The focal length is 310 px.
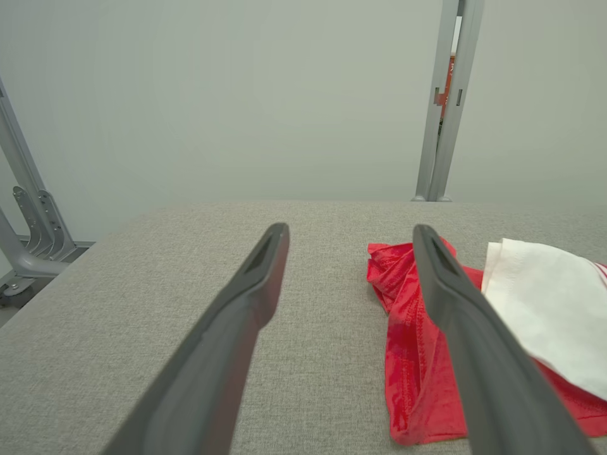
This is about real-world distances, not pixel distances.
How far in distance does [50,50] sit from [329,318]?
0.83 meters

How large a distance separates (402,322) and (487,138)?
64.0 centimetres

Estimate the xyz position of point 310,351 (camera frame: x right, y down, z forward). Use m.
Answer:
(0.006, 0.096, 0.244)

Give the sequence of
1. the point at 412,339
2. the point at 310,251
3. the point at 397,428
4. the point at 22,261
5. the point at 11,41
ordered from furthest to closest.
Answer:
the point at 22,261 → the point at 11,41 → the point at 310,251 → the point at 412,339 → the point at 397,428

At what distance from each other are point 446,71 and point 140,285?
66.7cm

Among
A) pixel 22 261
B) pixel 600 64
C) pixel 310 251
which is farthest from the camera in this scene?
pixel 22 261

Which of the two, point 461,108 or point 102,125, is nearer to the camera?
point 461,108

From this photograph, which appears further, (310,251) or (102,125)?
(102,125)

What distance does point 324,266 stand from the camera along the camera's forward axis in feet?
1.06

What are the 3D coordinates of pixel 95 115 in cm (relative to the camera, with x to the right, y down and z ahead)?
(-47.7, -25.8, 75.2)

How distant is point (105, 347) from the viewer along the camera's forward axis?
0.27 metres

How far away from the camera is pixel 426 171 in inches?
28.72

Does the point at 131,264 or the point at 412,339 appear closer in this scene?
the point at 412,339

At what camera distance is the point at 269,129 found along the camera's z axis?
719 mm

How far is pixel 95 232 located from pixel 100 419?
2.793 ft

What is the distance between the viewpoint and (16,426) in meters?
0.22

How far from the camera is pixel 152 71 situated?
684mm

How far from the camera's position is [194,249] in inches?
14.75

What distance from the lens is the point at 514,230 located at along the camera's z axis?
36.8 centimetres

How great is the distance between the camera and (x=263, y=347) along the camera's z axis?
9.83 inches

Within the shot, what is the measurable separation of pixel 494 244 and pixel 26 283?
3.438 ft

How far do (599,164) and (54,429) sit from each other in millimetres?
1032

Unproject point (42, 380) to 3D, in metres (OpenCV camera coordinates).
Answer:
(-0.194, 0.114, 0.247)
